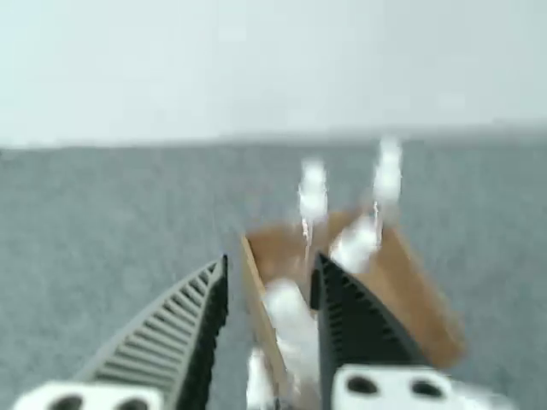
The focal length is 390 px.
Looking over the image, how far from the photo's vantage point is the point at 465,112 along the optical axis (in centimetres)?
59.6

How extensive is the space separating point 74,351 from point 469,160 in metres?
0.55

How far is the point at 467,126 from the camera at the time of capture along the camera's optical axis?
61.5 centimetres

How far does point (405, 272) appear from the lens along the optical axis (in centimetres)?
38.2

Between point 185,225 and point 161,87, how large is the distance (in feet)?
0.56

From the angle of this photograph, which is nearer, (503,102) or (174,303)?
(174,303)

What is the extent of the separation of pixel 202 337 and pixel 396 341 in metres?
0.04

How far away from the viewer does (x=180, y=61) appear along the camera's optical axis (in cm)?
44.5

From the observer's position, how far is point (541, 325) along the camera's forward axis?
1.282ft

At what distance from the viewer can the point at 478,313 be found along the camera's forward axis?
1.295 feet

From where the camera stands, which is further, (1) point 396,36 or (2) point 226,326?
(1) point 396,36

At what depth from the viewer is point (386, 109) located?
0.56m

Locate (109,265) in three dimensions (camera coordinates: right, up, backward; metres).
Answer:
(-0.162, -0.058, -0.385)

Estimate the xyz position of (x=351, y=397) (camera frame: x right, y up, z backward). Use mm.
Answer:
(14, -35, -71)

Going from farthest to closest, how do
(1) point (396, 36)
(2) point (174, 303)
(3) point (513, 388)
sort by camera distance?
(1) point (396, 36) → (3) point (513, 388) → (2) point (174, 303)

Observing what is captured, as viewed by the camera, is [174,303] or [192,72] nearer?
[174,303]

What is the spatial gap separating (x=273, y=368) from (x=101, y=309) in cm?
16.5

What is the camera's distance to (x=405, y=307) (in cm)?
38.7

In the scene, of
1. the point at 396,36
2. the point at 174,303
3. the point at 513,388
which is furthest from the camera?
the point at 396,36

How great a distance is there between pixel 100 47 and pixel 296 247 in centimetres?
29.9

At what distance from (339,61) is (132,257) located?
1.115 ft

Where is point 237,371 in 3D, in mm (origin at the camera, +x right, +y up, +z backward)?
(-30, -140, -330)

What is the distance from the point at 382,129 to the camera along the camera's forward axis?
1.916 ft
